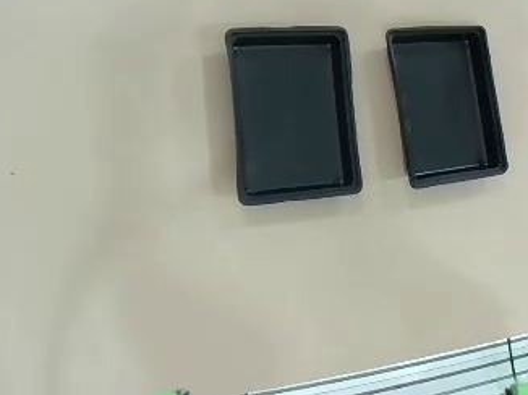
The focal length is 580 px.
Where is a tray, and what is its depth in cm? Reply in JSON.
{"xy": [289, 72], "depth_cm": 64.5}
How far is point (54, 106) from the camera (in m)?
0.563
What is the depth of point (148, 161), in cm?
60.0
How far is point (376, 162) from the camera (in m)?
0.685
